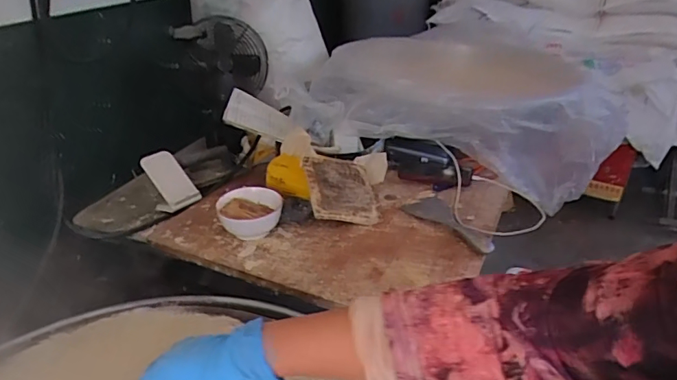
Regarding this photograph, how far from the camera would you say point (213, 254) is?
2.776 ft

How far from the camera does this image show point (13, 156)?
37.98 inches

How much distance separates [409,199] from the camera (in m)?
1.003

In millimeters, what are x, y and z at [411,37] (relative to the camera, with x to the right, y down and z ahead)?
(228, -477, 1512)

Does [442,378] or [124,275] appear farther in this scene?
[124,275]

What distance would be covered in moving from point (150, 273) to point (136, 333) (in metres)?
0.483

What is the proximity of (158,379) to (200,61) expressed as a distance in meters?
0.896

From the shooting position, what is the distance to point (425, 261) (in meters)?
0.821

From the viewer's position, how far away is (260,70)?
134.3 centimetres

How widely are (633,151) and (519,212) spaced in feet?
3.228

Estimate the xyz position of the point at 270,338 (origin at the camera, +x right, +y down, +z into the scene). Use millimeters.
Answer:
(-57, 126, 410)

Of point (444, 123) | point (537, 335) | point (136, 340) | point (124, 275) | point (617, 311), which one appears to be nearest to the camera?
point (617, 311)

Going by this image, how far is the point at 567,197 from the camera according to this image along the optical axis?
1.091 metres

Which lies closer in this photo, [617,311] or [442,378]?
[617,311]

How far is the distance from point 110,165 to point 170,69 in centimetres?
28.3

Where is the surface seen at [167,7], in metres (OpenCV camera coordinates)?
(-0.381, -0.408, 1.080)

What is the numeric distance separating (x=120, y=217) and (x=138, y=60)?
1.224 ft

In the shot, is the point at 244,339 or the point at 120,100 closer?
the point at 244,339

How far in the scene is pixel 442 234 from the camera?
2.894 ft

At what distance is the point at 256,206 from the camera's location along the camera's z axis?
0.929m

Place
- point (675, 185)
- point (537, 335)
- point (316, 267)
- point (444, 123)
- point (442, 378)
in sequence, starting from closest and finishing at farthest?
point (537, 335)
point (442, 378)
point (316, 267)
point (444, 123)
point (675, 185)

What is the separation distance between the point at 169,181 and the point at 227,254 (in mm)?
255

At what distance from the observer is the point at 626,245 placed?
1822mm
